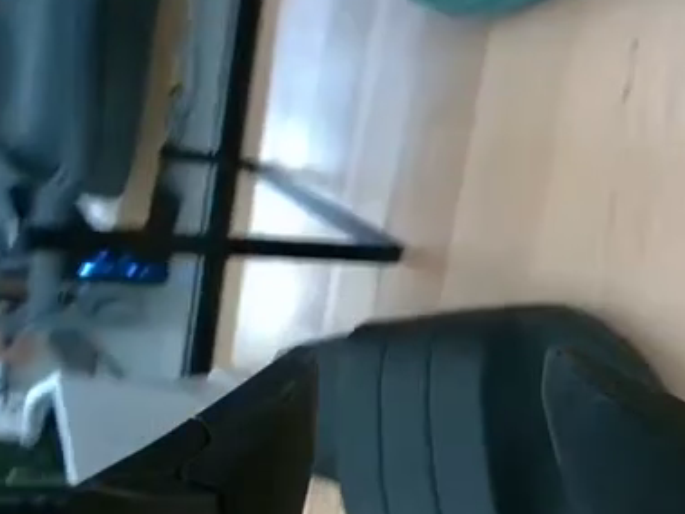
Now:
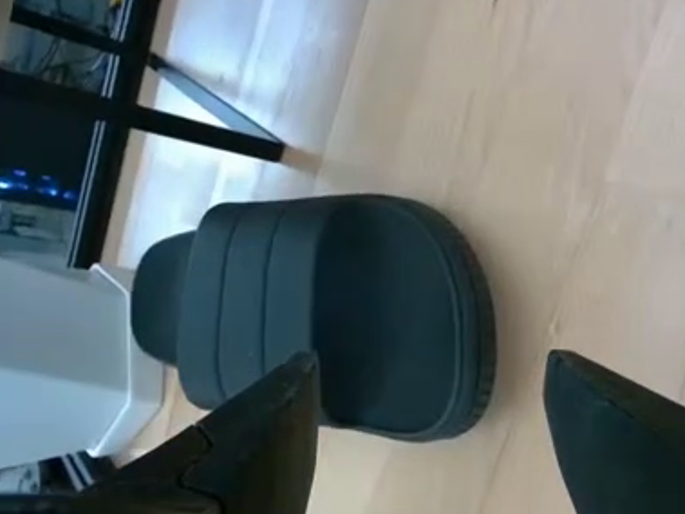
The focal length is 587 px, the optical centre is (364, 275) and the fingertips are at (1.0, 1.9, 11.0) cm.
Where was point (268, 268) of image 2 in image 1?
[429, 393]
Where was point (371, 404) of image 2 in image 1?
out of view
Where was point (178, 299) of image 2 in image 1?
[332, 425]
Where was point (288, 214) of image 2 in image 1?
[441, 337]
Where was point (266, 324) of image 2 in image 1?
[435, 452]
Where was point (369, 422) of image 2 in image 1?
out of view
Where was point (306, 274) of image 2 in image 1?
[474, 398]
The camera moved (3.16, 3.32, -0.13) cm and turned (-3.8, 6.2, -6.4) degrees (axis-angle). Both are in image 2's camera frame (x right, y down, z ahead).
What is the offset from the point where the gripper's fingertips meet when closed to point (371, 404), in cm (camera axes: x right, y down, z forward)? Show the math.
Same point in image 1: out of view, so can't triangulate
Depth: about 20.0 cm
Right of the camera = (x - centre x) * depth / focal length = (371 - 364) * 20.0 / 587 = 0.2 cm
Down from the camera = (y - centre y) * depth / focal length = (404 - 275) * 20.0 / 587 = 4.4 cm
Offset = (right, down, depth) - fingertips = (0.2, 4.4, 20.0) - (1.0, 1.9, 11.0) = (-0.8, 2.5, 9.0) cm
Would closing now pinch that exact spot? no
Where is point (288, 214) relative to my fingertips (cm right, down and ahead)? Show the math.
Same point in image 1: (441, 337)
Lens distortion: small
Without the rotation = (441, 337) rotated by (3.8, -6.2, 6.4) degrees = (372, 302)
Shift in y = 302 - 214 = 88 px
Pixels from centre = 302 - 275 = 27 px
Depth = (focal length * move down - pixels from centre * move ahead) / shift = (587 * 3.32 - 27 * (-0.13)) / 88 = (1948.84 - (-3.51)) / 88 = 1952.35 / 88 = 22.2 cm
Right of the camera = (x - centre x) * depth / focal length = (288 - 364) * 22.2 / 587 = -2.9 cm
Down from the camera = (y - centre y) * depth / focal length = (214 - 275) * 22.2 / 587 = -2.3 cm
Offset = (right, down, depth) - fingertips = (-2.9, -2.3, 22.2) - (1.0, 1.9, 11.0) = (-3.9, -4.2, 11.2) cm
Would closing now pinch that exact spot? no
